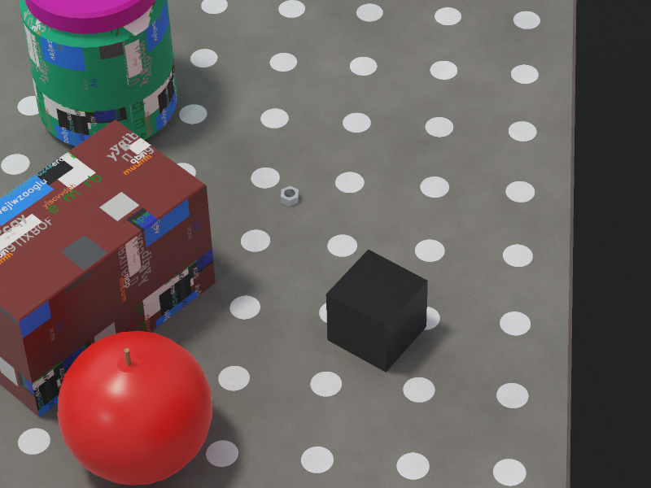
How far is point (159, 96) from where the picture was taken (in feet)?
3.66

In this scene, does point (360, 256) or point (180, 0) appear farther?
point (180, 0)

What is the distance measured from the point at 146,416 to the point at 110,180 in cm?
14.0

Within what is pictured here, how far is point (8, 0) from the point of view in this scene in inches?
47.97

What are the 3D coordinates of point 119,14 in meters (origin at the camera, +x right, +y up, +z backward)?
(-0.110, 0.123, -1.057)

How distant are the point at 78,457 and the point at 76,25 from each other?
245 millimetres

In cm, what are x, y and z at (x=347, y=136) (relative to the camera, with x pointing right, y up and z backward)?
(1.2, 6.2, -113.4)

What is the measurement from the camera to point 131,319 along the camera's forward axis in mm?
1019

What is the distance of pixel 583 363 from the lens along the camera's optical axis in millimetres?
2150

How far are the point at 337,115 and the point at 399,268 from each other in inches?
6.26

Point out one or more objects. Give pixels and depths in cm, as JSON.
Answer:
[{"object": "cube", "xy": [377, 310], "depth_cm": 99.9}, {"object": "box", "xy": [95, 256], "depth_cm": 97.2}]

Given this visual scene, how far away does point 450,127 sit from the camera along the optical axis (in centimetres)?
113.7

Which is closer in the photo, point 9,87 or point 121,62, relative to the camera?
point 121,62

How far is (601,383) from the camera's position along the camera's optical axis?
6.991ft

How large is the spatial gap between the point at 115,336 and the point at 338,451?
0.415ft

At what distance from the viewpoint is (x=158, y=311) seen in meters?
1.03

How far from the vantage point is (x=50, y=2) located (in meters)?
1.06
